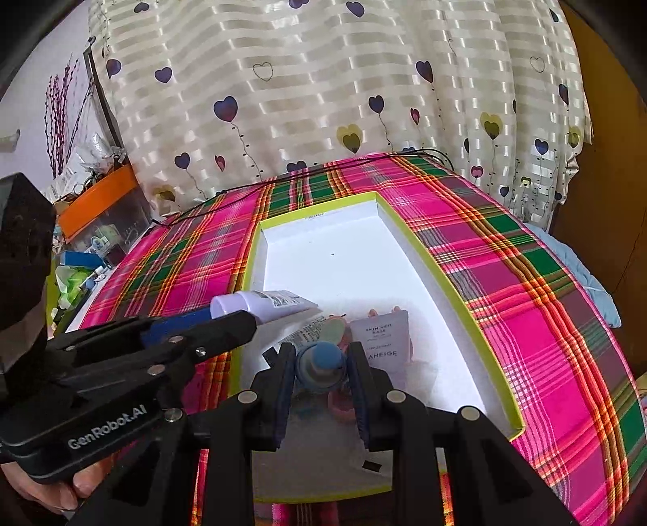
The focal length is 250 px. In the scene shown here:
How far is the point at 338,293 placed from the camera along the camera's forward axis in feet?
0.712

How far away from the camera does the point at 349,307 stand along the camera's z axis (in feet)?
0.663

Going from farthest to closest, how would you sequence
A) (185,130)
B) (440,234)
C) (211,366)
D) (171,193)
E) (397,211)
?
(171,193) → (185,130) → (397,211) → (440,234) → (211,366)

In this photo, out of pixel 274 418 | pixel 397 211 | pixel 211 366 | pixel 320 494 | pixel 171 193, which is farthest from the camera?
pixel 171 193

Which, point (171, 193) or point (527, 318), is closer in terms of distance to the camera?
point (527, 318)

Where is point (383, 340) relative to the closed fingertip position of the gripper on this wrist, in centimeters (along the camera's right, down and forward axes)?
(3.5, -0.4, 0.9)

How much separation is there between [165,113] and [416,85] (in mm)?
636

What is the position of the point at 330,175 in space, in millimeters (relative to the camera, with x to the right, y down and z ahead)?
(20, -218, 465)

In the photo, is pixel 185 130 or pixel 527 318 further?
pixel 185 130

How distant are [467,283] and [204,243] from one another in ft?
1.250

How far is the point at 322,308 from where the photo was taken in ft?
0.685

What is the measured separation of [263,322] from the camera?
145mm

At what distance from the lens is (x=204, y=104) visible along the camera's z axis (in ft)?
1.426

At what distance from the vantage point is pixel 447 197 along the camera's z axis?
0.304 meters

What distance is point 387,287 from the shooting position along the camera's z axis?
209mm

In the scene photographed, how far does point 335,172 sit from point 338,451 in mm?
485

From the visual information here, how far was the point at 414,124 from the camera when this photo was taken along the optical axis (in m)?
0.506

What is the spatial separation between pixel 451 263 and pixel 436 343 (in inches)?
3.60

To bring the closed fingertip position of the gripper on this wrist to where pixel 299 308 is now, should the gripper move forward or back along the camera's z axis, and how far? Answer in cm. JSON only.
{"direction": "forward", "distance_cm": 3.7}

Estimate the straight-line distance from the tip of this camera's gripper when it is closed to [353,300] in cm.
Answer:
8.5

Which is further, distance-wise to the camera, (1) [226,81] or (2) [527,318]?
(1) [226,81]

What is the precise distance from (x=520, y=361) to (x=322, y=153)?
57.5cm

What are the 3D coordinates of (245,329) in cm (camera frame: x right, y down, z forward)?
(-4.1, 2.5, 13.1)

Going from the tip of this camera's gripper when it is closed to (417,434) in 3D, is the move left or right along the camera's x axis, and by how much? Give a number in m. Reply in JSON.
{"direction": "right", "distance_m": 0.027}

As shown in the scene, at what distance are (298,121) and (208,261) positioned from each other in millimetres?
395

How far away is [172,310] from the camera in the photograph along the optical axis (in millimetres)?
266

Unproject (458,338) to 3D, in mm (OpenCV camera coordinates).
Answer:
(93, 36, 148)
